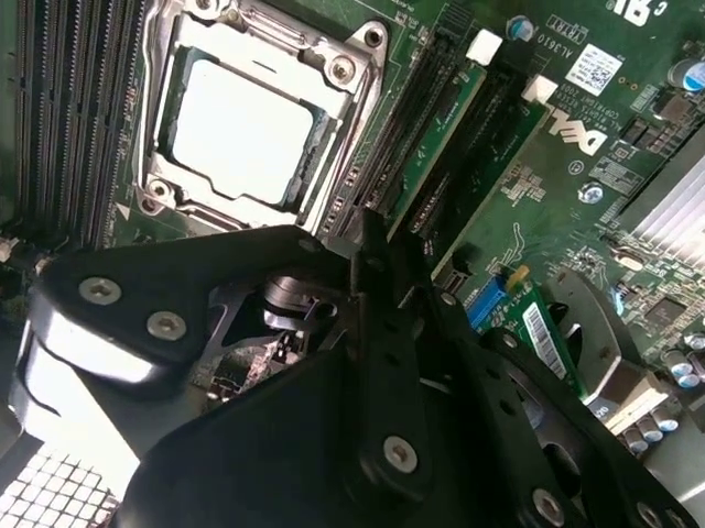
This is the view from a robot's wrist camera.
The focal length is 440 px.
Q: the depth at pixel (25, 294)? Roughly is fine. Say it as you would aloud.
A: two hundred thirteen millimetres
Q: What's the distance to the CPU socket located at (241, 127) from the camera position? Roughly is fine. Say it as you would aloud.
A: one hundred fifty millimetres
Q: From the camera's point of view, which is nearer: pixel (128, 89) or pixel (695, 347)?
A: pixel (128, 89)
